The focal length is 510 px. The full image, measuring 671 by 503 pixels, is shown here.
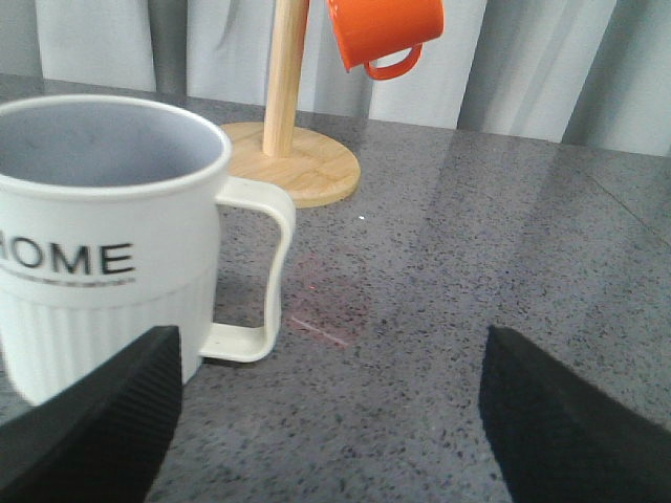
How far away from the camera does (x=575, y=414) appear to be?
0.259 feet

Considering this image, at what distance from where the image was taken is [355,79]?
1.711 ft

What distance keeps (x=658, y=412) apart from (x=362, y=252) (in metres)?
0.169

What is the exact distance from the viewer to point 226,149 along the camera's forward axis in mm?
180

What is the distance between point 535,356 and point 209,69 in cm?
47.0

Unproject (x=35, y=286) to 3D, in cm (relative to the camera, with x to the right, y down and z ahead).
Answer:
(-8.9, 1.4, 15.5)

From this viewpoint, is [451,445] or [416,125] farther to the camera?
[416,125]

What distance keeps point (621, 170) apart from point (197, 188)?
19.45 inches

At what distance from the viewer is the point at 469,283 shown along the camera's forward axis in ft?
1.004

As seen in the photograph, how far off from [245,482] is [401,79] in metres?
0.425

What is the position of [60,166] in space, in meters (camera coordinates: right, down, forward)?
(-0.107, -0.029, 0.204)

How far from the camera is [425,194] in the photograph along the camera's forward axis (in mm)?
401

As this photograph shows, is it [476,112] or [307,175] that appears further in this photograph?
[476,112]

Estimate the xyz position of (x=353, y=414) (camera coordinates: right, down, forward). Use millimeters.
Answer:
(9, 71, 211)

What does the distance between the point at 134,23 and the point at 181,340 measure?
0.388 m

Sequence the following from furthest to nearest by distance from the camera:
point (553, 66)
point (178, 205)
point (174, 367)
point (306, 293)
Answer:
point (553, 66) > point (306, 293) > point (178, 205) > point (174, 367)

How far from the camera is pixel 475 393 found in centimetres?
23.2

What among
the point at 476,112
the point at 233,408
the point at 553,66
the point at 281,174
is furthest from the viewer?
the point at 476,112

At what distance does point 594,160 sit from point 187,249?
0.491m

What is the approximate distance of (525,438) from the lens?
9.5cm

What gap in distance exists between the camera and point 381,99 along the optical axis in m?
0.524

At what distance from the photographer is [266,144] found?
1.273ft

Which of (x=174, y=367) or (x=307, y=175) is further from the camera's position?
(x=307, y=175)
